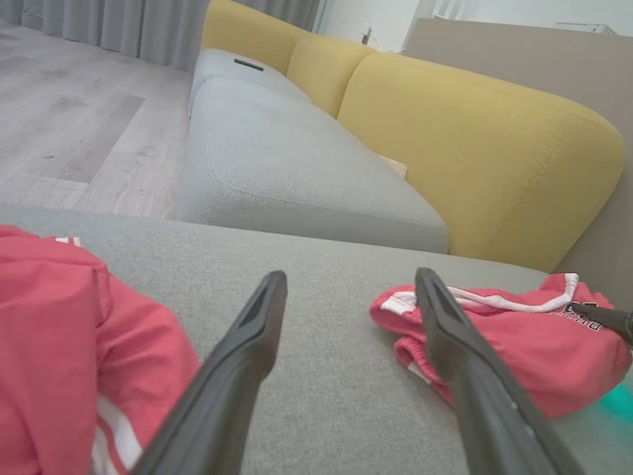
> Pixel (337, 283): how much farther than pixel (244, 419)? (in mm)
261 millimeters
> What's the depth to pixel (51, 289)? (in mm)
156 millimeters
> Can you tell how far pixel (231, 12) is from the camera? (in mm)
2409 millimeters
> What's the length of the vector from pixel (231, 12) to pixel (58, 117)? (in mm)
1543 millimeters
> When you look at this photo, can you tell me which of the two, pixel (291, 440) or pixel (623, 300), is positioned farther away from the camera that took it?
pixel (623, 300)
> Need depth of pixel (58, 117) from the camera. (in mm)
1417 millimeters
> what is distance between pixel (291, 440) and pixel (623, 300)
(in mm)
891 millimeters
